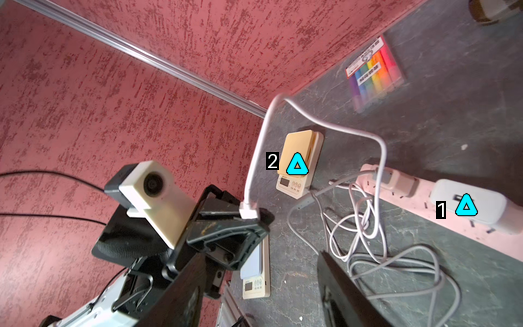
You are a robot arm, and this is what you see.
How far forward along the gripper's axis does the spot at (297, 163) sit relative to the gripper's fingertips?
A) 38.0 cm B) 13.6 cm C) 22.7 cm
A
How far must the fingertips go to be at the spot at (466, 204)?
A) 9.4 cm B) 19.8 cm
B
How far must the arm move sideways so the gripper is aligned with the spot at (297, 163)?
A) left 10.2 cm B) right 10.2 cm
B
